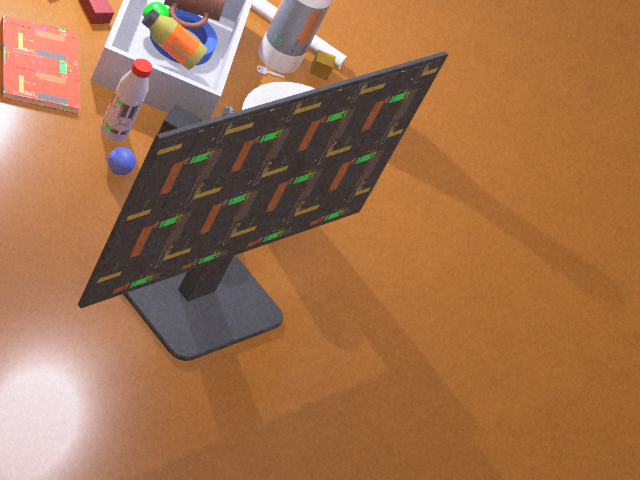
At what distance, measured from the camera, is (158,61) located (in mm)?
3766

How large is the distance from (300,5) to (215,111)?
22.7 cm

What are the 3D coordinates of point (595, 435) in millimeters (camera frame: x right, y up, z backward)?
(427, -303, -3554)

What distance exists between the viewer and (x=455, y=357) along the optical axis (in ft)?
11.664

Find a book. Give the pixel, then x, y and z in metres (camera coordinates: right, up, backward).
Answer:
(39,65), at (-0.445, 0.277, -3.635)

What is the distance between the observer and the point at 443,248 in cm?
372.1

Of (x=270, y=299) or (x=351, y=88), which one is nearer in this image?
(x=351, y=88)

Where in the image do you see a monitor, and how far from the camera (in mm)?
(248, 202), 3257 mm

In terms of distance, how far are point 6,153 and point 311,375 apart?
0.577 meters

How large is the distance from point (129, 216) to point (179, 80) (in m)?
0.627

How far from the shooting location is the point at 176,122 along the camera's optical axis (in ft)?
11.836

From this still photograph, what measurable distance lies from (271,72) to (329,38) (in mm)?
176

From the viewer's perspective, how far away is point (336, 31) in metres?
4.009

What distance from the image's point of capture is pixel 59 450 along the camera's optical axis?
313.0 centimetres

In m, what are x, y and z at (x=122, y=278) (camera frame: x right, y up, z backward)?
(-0.274, -0.054, -3.184)

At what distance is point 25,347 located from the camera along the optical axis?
323.4cm

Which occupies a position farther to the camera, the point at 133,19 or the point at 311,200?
the point at 133,19

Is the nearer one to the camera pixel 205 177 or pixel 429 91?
pixel 205 177

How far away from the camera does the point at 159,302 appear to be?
11.089 ft
